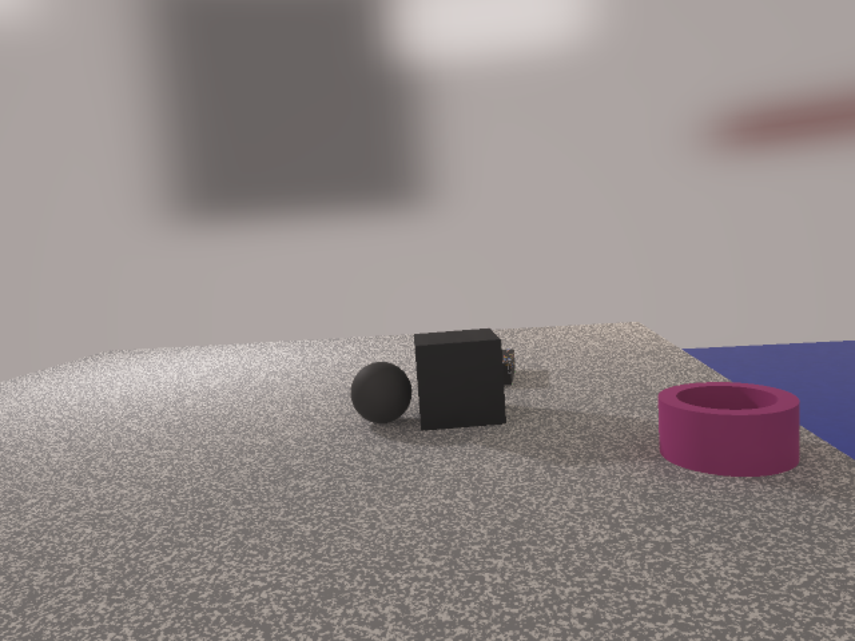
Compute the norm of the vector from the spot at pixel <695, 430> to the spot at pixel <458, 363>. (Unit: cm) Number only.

23.6

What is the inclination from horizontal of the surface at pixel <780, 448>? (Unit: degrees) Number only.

90

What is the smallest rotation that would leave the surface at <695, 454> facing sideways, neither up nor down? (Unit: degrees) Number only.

0

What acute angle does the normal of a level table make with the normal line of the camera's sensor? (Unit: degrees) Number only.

83

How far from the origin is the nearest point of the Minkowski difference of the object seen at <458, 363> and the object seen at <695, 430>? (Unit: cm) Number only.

15.6

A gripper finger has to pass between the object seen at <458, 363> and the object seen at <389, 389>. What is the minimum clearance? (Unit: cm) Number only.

0.7

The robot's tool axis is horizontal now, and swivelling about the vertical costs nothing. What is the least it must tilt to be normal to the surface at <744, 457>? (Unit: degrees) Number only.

0

